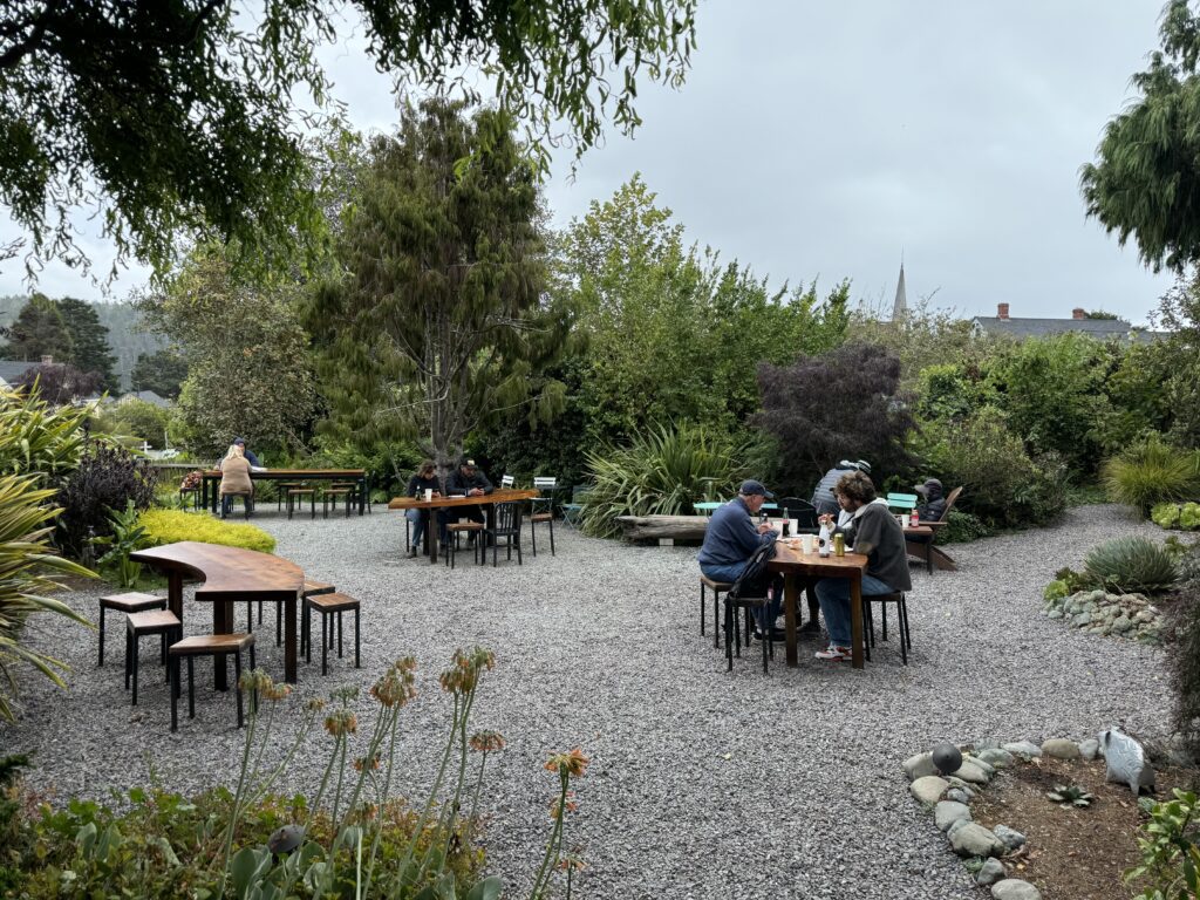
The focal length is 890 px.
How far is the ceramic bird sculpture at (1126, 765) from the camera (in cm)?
410.9
